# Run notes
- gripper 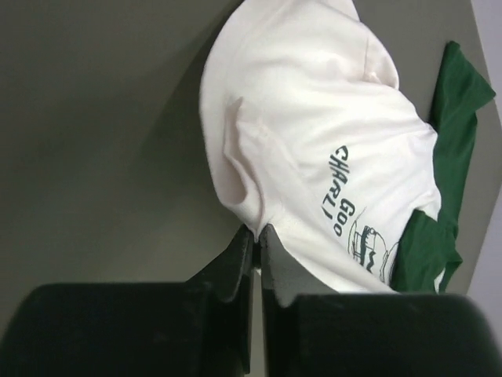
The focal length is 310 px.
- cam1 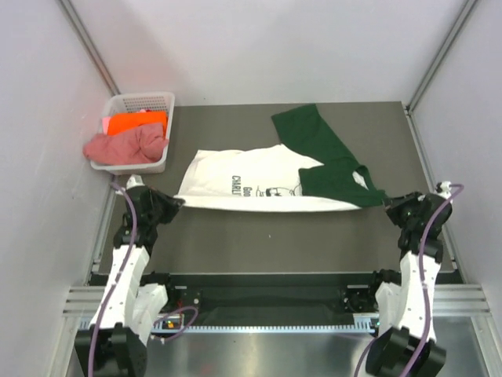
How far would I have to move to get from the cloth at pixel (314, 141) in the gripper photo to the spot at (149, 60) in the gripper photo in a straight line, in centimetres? The spot at (149, 60) in the gripper photo lies at a distance from the cloth at pixel (314, 141) in the gripper photo of about 15.6 cm.
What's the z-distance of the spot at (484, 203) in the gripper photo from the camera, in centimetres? The scene depth at the spot at (484, 203) in the gripper photo is 72.3 cm.
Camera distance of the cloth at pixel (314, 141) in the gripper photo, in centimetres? The cloth at pixel (314, 141) in the gripper photo sits 28.7 cm from the camera.
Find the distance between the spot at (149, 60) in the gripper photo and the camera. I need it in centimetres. The scene depth at the spot at (149, 60) in the gripper photo is 20.3 cm.
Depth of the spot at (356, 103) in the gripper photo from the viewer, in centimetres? The spot at (356, 103) in the gripper photo lies at roughly 31.8 cm from the camera.
